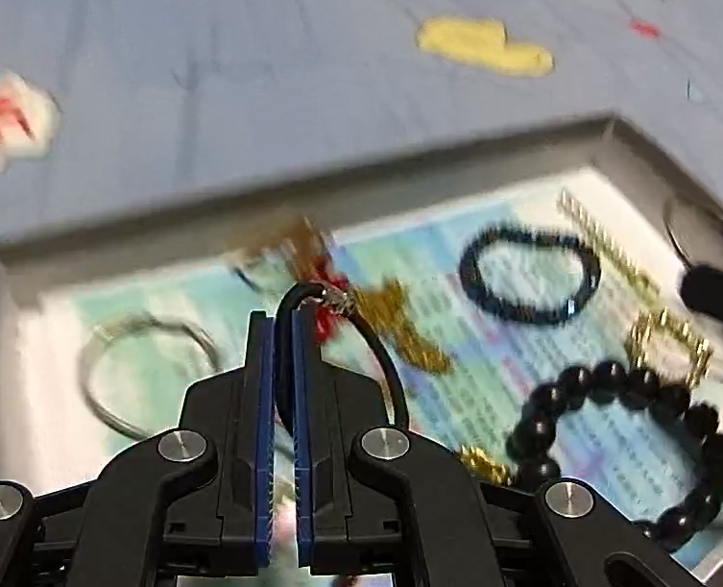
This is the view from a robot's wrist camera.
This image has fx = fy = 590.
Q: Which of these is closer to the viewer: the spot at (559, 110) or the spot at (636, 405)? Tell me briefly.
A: Looks like the spot at (636, 405).
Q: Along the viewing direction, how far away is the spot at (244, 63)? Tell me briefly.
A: Somewhere near 0.309 meters.
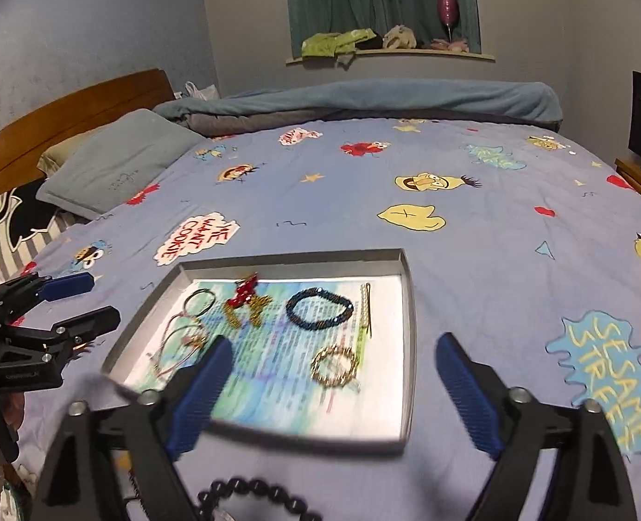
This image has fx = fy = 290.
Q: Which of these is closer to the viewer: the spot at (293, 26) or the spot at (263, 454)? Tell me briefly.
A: Looks like the spot at (263, 454).
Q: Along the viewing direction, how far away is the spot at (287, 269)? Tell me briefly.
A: Somewhere near 0.325 meters.
